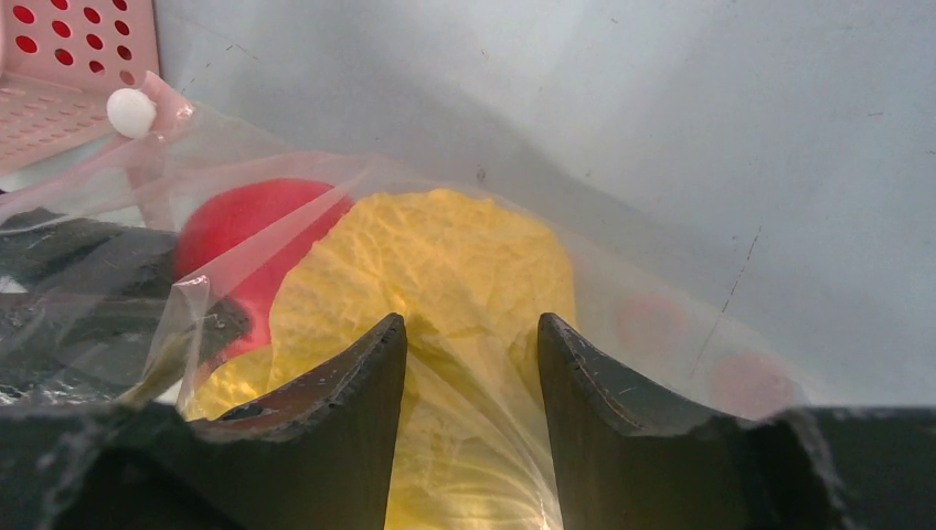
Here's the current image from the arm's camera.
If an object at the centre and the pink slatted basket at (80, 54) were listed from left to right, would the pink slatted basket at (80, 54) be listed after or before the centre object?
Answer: before
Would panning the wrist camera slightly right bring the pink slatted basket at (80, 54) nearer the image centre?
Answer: no
